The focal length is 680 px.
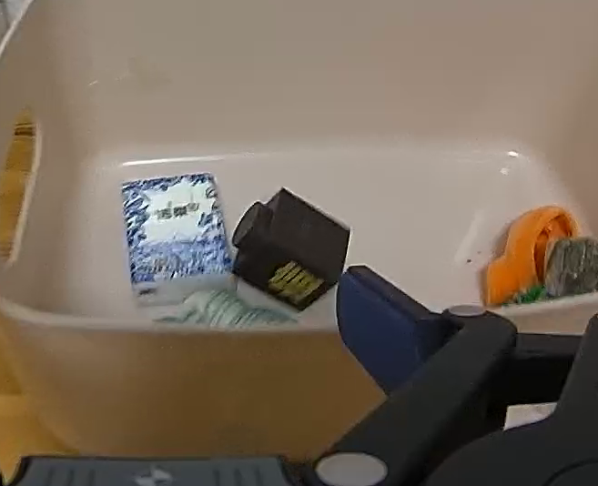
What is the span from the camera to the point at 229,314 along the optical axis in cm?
29.9

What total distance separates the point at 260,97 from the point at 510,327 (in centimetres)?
27.7

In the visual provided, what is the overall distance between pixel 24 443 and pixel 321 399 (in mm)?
136

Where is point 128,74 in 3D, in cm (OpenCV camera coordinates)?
(-8.7, -8.6, 33.3)

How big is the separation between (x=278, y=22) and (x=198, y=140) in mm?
83

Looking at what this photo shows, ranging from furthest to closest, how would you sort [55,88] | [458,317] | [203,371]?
[55,88]
[203,371]
[458,317]

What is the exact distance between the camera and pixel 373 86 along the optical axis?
36.8cm

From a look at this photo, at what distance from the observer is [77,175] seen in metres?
0.341

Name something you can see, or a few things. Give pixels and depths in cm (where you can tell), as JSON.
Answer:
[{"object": "pale green striped wrapper", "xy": [218, 311]}, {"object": "flat blue-and-white patterned packet", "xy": [176, 237], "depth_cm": 31.2}, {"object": "crumpled green-and-silver foil packet", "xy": [585, 268], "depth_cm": 29.7}]

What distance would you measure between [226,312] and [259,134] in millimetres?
121

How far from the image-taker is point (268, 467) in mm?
68

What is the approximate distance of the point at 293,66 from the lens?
1.150ft

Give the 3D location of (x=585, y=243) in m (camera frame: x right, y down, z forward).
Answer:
(0.136, 0.005, 0.303)

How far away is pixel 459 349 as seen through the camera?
9.8cm

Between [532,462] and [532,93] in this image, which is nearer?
[532,462]

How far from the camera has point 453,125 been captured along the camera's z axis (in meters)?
0.392

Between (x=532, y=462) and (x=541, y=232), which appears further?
(x=541, y=232)

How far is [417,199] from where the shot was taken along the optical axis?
0.376m
